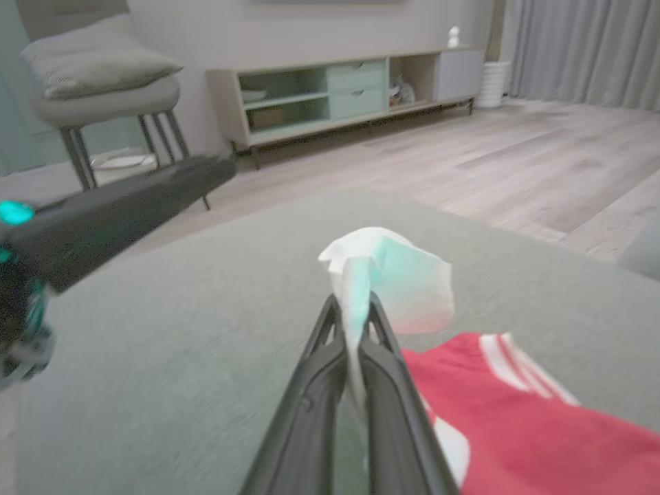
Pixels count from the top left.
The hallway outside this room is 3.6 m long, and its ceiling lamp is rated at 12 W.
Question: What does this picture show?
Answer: A gripper holds a white and pale turquoise piece of cloth or tissue above a grey-green surface with a red and white fabric item on it, in a room with a low cabinet and a seat with a cushion.

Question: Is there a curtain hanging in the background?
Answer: Yes, a grey one

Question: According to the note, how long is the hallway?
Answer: 3.6 m

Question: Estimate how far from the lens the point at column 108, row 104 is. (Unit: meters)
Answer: 1.23 m

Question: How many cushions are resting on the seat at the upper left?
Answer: One

